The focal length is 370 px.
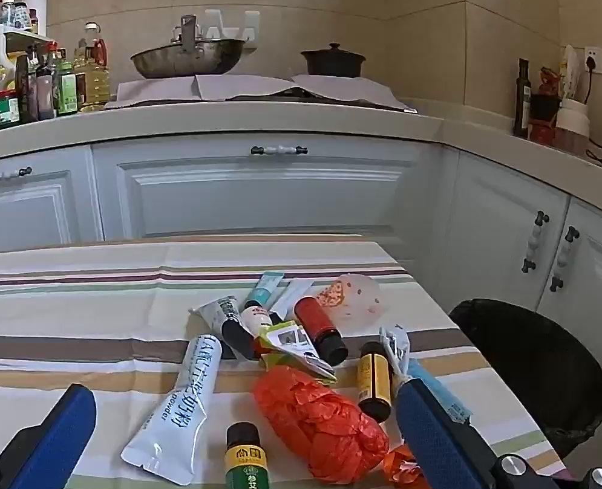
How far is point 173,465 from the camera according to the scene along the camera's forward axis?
17.6 cm

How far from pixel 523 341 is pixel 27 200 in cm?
99.6

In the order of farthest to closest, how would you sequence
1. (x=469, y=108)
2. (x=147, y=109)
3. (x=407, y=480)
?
(x=469, y=108) → (x=147, y=109) → (x=407, y=480)

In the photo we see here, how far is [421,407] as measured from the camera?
0.313ft

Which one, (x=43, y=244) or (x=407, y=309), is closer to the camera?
(x=407, y=309)

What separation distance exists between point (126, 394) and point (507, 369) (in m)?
0.570

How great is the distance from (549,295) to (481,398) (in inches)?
17.69

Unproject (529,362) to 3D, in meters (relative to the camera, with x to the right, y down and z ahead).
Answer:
(0.384, 0.178, 0.504)

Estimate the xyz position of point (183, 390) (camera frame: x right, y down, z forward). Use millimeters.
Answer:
(-72, 91, 211)

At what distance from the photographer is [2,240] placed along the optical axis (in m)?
0.653

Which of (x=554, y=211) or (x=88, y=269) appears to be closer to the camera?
(x=88, y=269)

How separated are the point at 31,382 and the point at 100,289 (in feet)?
0.500

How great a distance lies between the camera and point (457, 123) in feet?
2.546

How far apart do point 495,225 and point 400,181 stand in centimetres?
25.9

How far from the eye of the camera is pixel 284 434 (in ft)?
0.622

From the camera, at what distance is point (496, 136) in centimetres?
65.6

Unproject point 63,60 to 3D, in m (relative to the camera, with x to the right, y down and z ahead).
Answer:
(-0.631, -0.546, 0.792)

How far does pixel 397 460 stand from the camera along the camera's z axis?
0.579ft

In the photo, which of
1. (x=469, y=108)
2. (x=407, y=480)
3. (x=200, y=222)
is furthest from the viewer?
(x=469, y=108)

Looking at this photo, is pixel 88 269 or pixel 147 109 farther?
pixel 147 109

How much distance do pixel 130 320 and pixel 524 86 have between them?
1.123 m

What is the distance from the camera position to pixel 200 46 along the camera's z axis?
79.7 centimetres

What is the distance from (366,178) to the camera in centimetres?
85.3
